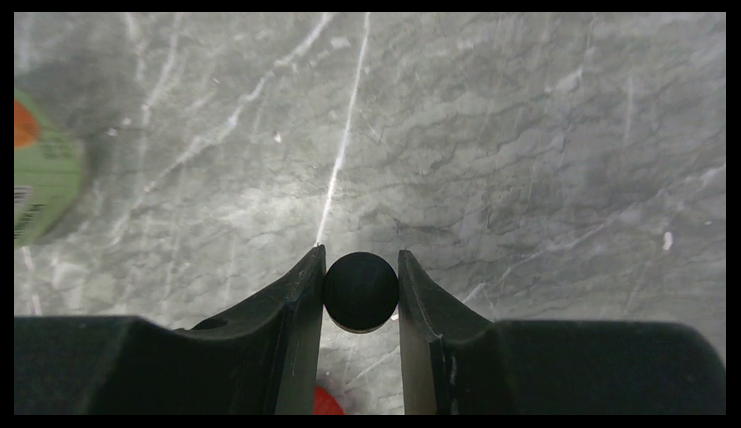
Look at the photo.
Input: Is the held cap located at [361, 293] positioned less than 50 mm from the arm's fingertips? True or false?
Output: True
